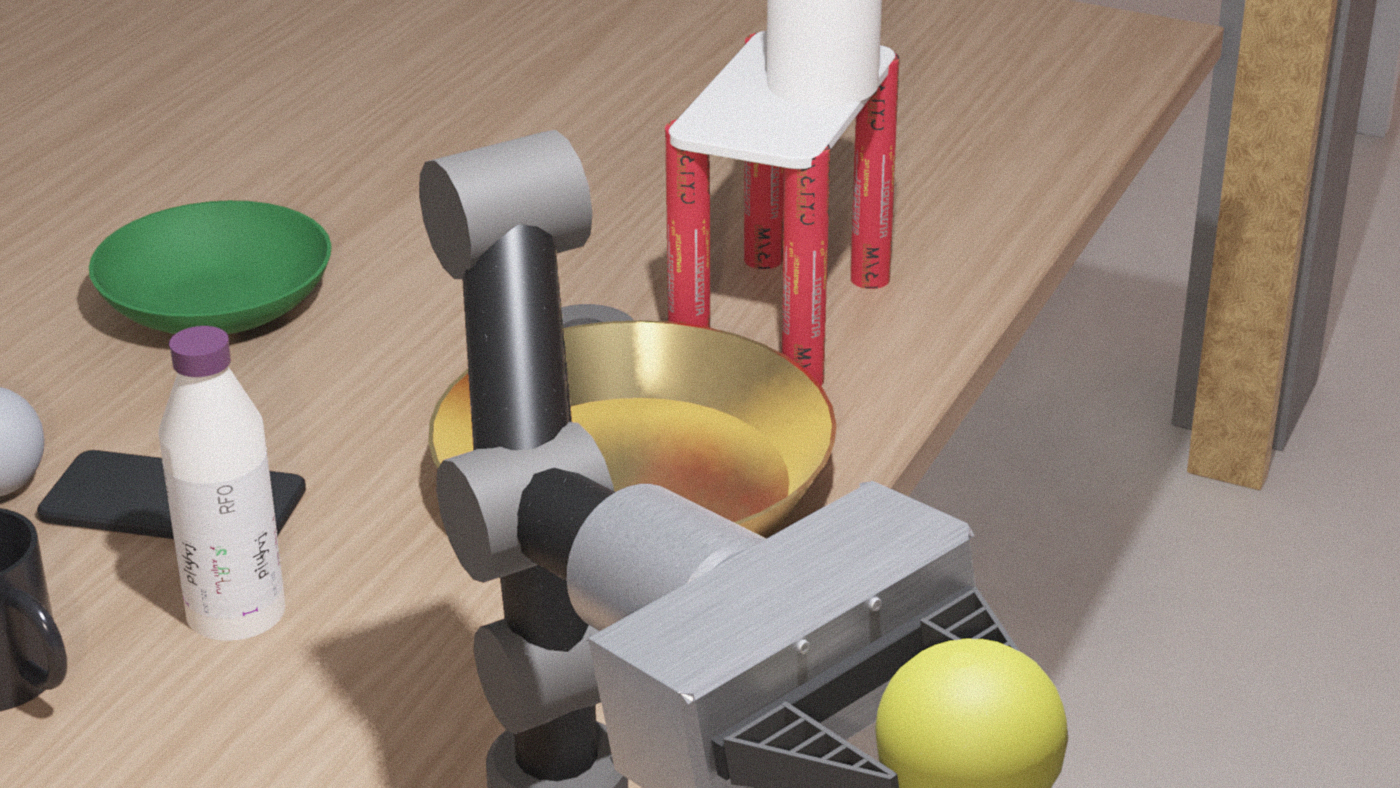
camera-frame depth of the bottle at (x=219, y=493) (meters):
1.25
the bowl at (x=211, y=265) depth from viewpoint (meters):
1.64
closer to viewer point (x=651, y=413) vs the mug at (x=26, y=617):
mug at (x=26, y=617)
